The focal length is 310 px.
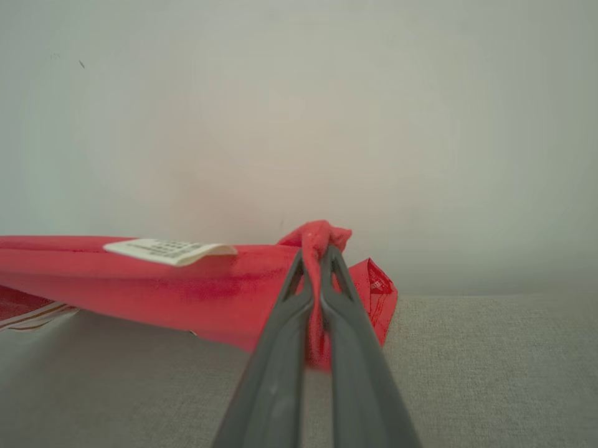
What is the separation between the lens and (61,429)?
0.237 m

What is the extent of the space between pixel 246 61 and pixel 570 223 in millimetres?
424

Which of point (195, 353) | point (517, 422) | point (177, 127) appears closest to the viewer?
point (517, 422)

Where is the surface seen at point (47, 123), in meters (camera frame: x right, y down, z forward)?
(-0.358, -0.143, 0.471)

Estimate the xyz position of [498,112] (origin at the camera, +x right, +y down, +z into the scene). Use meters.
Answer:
(0.208, -0.117, 0.307)

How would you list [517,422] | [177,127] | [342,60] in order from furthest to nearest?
[177,127] → [342,60] → [517,422]

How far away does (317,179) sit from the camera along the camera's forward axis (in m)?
0.400

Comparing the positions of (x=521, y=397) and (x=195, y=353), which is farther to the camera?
(x=195, y=353)

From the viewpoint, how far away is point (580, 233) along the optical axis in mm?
338

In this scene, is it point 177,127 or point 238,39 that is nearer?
point 238,39

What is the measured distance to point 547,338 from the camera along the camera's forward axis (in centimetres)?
19.7

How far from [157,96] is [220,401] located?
1.179 feet

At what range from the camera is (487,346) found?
20.5 cm

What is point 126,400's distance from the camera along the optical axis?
248 mm

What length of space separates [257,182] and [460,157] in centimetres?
25.6

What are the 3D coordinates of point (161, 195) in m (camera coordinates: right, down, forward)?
(-0.205, -0.042, 0.483)

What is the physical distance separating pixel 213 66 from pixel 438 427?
402mm

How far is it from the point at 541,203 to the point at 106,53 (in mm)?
549

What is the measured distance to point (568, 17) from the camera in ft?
0.836

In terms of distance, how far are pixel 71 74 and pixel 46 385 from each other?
36.9 centimetres

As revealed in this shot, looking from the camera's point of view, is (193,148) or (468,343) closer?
(468,343)

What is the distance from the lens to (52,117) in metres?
0.463

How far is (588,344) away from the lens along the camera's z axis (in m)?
0.184
